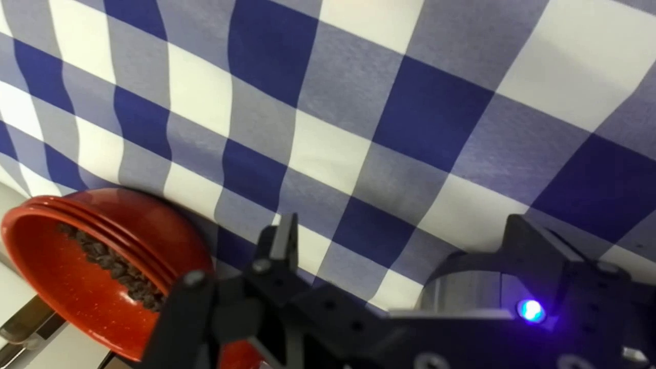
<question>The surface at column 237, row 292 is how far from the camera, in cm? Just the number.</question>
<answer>11.1</answer>
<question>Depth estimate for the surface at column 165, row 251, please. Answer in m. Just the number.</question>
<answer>0.238</answer>
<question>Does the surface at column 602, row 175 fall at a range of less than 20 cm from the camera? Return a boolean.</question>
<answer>True</answer>
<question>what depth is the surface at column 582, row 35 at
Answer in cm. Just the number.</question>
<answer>13.5</answer>
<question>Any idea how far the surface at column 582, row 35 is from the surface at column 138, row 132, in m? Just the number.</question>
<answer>0.253</answer>
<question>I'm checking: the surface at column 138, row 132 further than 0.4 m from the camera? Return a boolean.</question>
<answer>False</answer>
